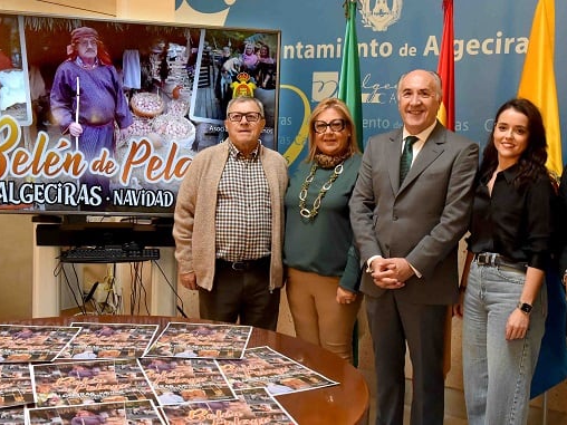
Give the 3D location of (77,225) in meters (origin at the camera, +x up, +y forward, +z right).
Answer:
(-0.07, 3.28, -1.07)

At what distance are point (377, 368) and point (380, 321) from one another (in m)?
0.21

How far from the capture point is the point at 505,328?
2.12 m

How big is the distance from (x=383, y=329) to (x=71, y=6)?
370cm

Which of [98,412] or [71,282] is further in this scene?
[71,282]

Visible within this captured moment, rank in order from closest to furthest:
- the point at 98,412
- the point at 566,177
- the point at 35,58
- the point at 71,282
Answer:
the point at 98,412
the point at 566,177
the point at 35,58
the point at 71,282

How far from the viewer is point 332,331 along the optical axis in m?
2.67

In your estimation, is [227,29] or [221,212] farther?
[227,29]

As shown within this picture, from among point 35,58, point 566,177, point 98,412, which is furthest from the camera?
point 35,58

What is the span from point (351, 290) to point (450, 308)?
409mm

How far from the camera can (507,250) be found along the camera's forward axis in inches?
84.0

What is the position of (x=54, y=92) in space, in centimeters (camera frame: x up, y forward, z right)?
(61, 317, -115)

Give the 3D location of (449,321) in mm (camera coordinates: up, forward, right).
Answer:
(-442, 2466, 670)

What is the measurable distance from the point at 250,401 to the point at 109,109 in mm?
2174

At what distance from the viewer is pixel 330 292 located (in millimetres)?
2653

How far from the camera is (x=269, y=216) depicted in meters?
2.76

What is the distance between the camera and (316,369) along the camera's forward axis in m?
1.66

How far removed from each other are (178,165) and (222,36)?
72 centimetres

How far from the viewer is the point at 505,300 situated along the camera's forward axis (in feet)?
6.98

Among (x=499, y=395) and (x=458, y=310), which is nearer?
(x=499, y=395)

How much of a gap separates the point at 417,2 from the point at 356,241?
1580mm

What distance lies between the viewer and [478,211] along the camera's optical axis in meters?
2.24

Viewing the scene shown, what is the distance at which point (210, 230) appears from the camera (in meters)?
2.72
